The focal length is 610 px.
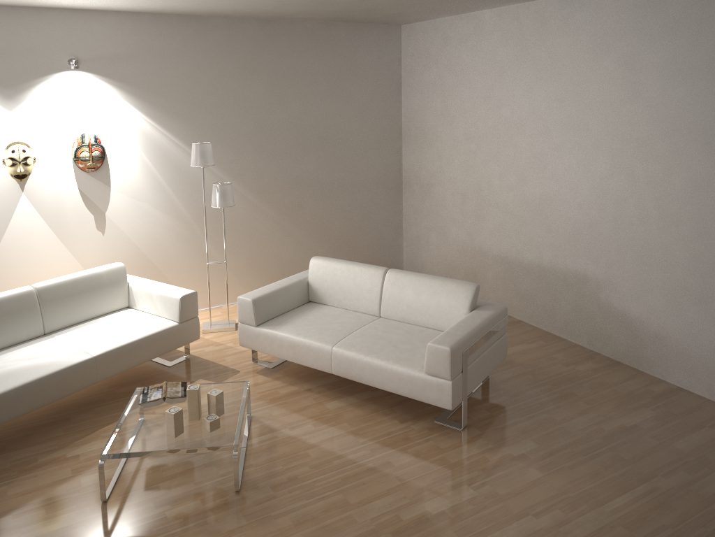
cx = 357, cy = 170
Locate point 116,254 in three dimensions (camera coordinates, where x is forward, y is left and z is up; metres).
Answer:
(5.48, 2.16, -0.75)

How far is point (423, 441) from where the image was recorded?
3638 mm

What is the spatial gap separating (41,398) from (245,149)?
290cm

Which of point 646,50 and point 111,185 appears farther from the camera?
point 111,185

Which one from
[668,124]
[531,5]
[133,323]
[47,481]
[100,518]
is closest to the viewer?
[100,518]

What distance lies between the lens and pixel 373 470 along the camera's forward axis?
132 inches

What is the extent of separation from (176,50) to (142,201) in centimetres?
141

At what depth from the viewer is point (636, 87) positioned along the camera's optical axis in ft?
14.3

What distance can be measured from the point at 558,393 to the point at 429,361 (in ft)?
3.77

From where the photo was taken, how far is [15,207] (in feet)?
16.5

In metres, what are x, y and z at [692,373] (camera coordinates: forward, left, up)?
(4.16, -2.28, -1.38)

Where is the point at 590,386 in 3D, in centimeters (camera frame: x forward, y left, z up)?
(428, -163, -151)

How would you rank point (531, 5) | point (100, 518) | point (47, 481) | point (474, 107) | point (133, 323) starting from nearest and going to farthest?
point (100, 518), point (47, 481), point (133, 323), point (531, 5), point (474, 107)

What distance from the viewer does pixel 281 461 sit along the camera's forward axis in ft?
11.4

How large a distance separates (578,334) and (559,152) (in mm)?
1492

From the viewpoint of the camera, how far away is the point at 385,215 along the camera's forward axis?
6923 mm

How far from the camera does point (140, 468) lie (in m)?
3.42

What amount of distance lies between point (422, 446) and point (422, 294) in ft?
3.55

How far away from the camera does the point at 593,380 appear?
14.3 ft

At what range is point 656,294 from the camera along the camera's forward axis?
4347 millimetres

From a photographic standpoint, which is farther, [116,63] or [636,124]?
[116,63]

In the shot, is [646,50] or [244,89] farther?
[244,89]

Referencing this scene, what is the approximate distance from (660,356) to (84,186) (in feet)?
15.6
